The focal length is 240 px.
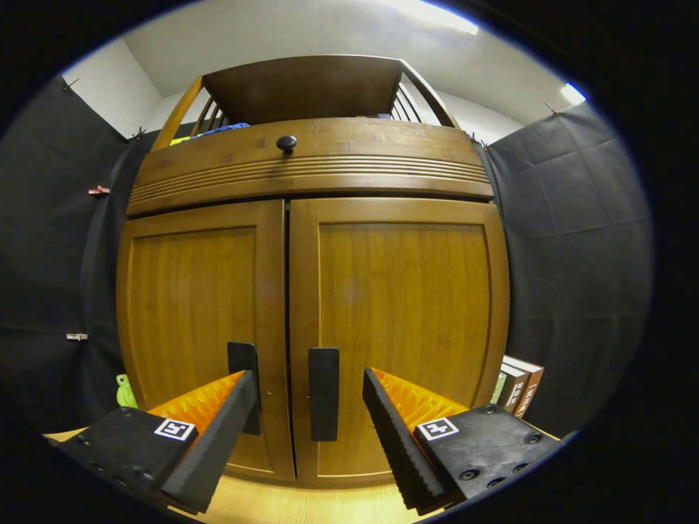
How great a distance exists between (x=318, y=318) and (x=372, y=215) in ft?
0.471

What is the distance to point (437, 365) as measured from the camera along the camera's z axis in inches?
9.75

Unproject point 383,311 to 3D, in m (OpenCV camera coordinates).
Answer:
(0.039, 0.062, 0.252)

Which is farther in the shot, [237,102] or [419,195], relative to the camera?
[237,102]

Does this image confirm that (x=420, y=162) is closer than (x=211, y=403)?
No

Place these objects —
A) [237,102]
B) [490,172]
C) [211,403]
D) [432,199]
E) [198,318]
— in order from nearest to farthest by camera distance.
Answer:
[211,403], [198,318], [432,199], [237,102], [490,172]

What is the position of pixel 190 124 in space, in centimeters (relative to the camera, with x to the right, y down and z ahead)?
(-74.2, -79.9, 76.6)

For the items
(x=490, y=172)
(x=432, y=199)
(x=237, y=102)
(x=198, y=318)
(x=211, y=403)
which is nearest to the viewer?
(x=211, y=403)

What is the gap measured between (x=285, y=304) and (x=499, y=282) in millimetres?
271

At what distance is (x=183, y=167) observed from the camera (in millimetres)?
263

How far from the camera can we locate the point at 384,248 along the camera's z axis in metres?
0.261

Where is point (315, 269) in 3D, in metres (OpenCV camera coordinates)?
(-0.037, 0.009, 0.252)

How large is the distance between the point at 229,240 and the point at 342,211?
0.140m

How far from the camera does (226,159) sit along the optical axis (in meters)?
0.268

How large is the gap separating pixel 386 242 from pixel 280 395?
9.58 inches

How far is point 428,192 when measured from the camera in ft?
0.894

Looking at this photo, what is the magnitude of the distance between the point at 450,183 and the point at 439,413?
0.289m

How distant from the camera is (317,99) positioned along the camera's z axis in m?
0.597

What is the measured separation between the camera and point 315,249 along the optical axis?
0.835 feet

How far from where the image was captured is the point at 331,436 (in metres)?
0.202

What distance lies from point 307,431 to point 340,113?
964 millimetres

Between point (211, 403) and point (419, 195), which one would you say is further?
point (419, 195)

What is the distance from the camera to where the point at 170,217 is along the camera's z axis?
0.247 metres
